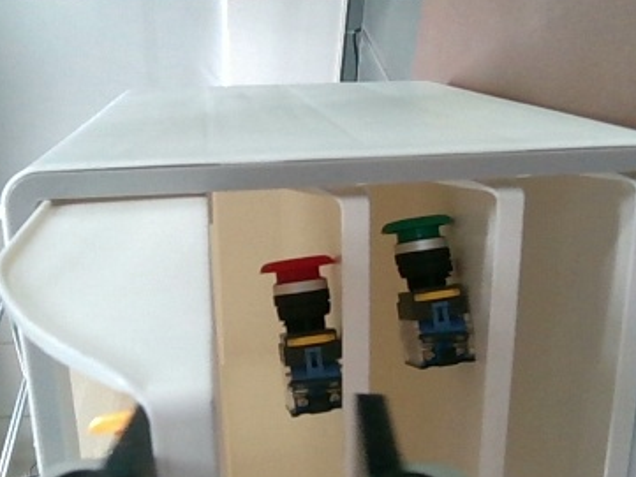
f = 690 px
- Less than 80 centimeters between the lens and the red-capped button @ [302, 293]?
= Yes
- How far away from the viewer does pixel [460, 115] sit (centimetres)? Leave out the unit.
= 38.3
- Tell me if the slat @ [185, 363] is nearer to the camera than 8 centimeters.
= No
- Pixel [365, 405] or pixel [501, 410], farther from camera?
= pixel [501, 410]
